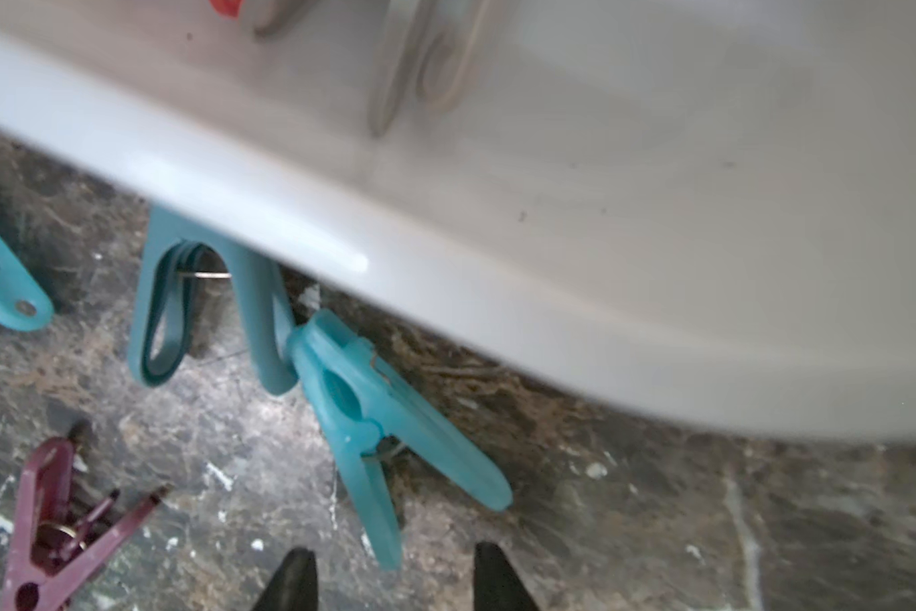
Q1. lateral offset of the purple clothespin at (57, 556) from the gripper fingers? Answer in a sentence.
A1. The side offset from the fingertips to the purple clothespin at (57, 556) works out to 9.0 centimeters to the left.

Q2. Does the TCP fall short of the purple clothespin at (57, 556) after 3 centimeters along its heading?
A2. No

